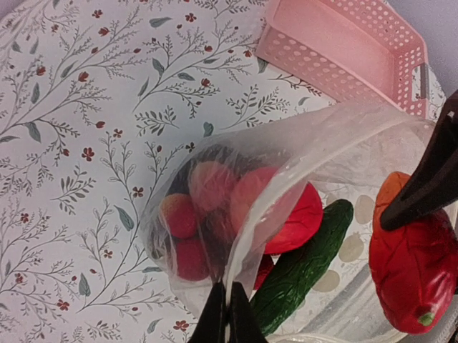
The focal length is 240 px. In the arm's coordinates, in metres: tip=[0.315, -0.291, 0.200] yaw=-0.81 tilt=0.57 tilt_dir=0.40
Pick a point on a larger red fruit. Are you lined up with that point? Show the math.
Larger red fruit: at (191, 261)
Spot straight below the gripper: (201, 243)
Error right in the image ≈ -0.007 m
Error up in the image ≈ -0.015 m
Image right, in the arm's axes = (cos(yaw), sin(yaw)) = (cos(-0.81), sin(-0.81)) = (0.689, -0.724)
Image up, in the arm's axes = (-sin(yaw), cos(yaw)) = (0.724, 0.689)
Move = error right × image right + error up × image up = -0.007 × (0.689, -0.724) + (-0.015) × (0.724, 0.689) = (-0.016, -0.005) m
Target = tip + move = (0.315, -0.291) + (-0.016, -0.005) = (0.299, -0.296) m
Length of the move = √((-0.016)² + (-0.005)²) = 0.017 m
Lined up (within 0.02 m)? 0.017 < 0.02, so yes
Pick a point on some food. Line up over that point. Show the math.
Food: at (299, 268)
Spot straight below the gripper: (201, 243)
Error right in the image ≈ 0.065 m
Error up in the image ≈ -0.013 m
Image right, in the arm's axes = (cos(yaw), sin(yaw)) = (cos(-0.81), sin(-0.81)) = (0.689, -0.724)
Image up, in the arm's axes = (-sin(yaw), cos(yaw)) = (0.724, 0.689)
Move = error right × image right + error up × image up = 0.065 × (0.689, -0.724) + (-0.013) × (0.724, 0.689) = (0.035, -0.056) m
Target = tip + move = (0.315, -0.291) + (0.035, -0.056) = (0.350, -0.347) m
Length of the move = √(0.035² + (-0.056)²) = 0.066 m
Lined up before moving (within 0.02 m)? 0.066 ≥ 0.02, so no
